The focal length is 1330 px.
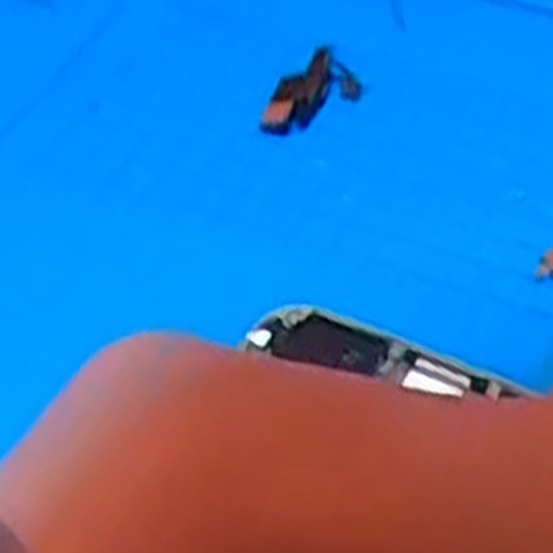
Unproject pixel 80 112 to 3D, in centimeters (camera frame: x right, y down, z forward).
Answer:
(-4.1, -3.4, 28.9)

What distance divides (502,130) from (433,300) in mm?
50

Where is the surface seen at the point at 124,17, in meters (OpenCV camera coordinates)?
(-0.034, -0.057, 0.310)

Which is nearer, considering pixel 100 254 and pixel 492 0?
pixel 100 254

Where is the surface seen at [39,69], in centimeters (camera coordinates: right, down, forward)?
(-5.0, -4.4, 29.7)

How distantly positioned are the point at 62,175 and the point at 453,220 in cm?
7.9

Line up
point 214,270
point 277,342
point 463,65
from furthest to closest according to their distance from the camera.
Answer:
point 463,65 → point 214,270 → point 277,342

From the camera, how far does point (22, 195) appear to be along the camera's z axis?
27.0cm

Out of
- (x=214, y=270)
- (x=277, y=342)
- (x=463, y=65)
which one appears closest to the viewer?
(x=277, y=342)

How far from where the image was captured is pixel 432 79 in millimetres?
288

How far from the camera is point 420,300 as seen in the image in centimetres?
24.7

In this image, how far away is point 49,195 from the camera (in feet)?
0.888

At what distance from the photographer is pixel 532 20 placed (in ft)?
0.990

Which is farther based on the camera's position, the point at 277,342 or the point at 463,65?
the point at 463,65

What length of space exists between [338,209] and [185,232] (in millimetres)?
30

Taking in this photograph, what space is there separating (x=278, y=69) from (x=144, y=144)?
0.035m

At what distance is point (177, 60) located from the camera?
0.298m

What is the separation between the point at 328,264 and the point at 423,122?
4.6cm

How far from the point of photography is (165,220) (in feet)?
0.863

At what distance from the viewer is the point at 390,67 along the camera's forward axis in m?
0.290

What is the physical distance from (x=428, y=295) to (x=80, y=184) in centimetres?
7.5

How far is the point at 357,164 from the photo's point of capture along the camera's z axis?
27.2 centimetres

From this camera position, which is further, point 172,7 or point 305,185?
point 172,7
